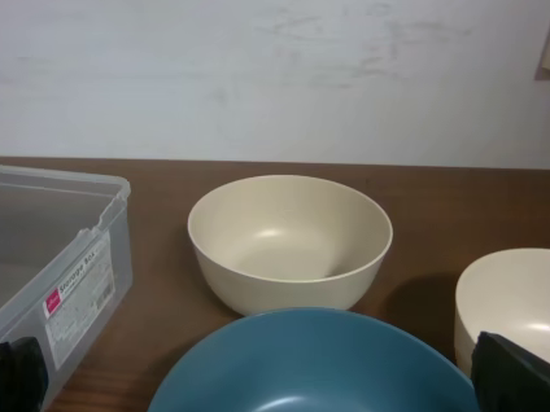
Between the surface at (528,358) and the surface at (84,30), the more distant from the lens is the surface at (84,30).
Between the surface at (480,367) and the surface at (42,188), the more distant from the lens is the surface at (42,188).
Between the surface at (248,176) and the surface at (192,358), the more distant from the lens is the surface at (248,176).
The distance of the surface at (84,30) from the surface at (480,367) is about 0.61m.
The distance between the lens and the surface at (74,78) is 0.58m.
